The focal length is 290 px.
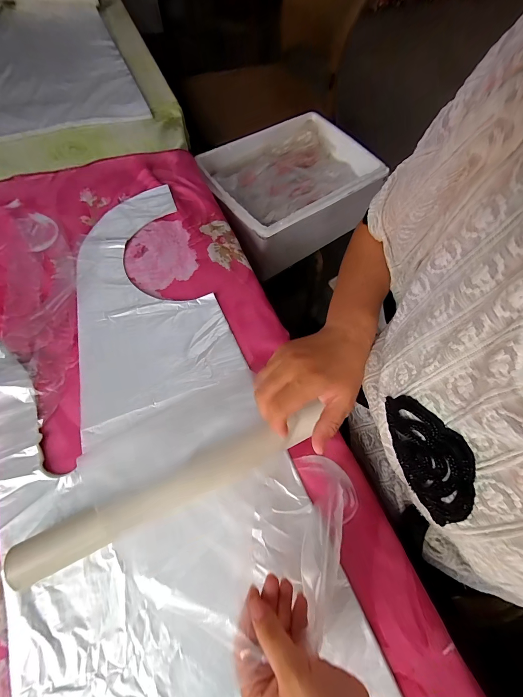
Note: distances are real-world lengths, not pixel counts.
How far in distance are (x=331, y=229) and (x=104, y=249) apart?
1.586 feet

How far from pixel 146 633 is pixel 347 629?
0.191 metres

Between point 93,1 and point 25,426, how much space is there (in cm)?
111.9

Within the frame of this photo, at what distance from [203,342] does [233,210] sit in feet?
1.042

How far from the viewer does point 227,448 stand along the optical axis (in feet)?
1.074

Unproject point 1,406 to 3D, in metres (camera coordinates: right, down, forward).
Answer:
(-0.307, 0.068, 0.347)

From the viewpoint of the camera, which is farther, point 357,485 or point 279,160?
point 279,160

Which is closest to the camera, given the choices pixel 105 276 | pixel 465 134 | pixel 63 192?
pixel 465 134

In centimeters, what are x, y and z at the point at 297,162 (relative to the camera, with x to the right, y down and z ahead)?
(8.9, -46.0, 72.8)

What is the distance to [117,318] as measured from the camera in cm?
40.8

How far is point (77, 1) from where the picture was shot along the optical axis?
0.781 m

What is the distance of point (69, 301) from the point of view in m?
0.413

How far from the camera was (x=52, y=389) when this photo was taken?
1.199 feet

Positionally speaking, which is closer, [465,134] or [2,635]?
[465,134]

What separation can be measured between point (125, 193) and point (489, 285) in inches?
21.44

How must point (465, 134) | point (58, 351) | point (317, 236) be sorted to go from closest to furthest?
1. point (465, 134)
2. point (58, 351)
3. point (317, 236)

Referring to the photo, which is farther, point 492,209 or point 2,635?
point 2,635

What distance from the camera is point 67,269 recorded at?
1.446 feet

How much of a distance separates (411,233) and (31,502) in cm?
46.6

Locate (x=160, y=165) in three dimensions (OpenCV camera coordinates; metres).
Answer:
(-0.184, -0.334, 0.535)

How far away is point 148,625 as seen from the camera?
27.5 cm

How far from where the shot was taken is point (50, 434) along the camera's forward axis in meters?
0.344

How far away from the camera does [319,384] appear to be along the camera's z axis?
24.4cm
